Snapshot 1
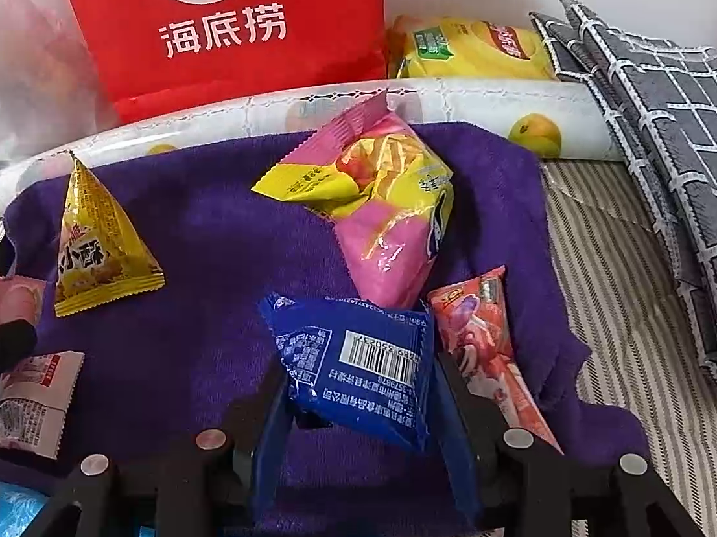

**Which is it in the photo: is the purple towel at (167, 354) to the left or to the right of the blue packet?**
left

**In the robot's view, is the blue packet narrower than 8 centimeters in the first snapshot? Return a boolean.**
true

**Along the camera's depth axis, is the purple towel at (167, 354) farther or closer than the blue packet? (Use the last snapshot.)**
farther

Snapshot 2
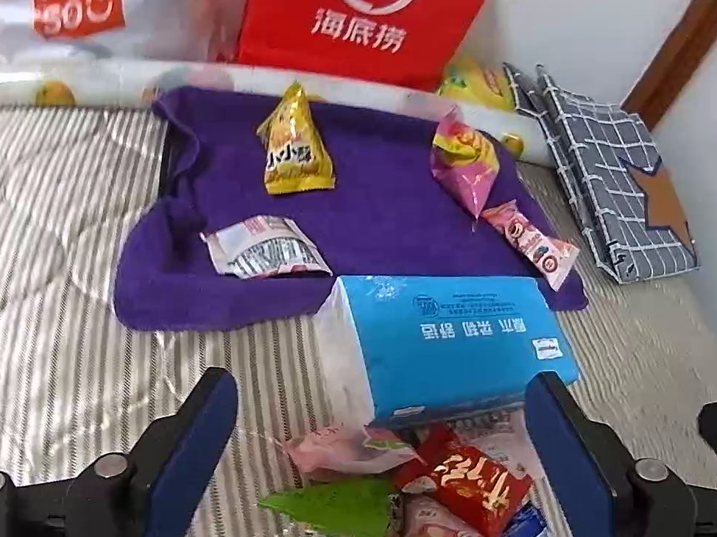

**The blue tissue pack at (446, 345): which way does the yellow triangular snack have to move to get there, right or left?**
right

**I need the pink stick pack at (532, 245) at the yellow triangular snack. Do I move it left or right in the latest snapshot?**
left

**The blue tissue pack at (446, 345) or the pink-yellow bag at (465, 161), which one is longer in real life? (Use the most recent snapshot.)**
the blue tissue pack

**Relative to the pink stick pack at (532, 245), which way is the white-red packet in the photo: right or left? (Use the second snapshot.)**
left

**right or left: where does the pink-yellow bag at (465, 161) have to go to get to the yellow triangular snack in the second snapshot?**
left

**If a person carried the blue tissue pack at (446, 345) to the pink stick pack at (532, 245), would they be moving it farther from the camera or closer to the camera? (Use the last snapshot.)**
farther

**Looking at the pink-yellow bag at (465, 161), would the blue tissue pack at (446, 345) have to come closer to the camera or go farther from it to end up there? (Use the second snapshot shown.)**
farther

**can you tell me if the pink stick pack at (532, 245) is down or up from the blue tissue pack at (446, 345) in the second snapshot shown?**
up

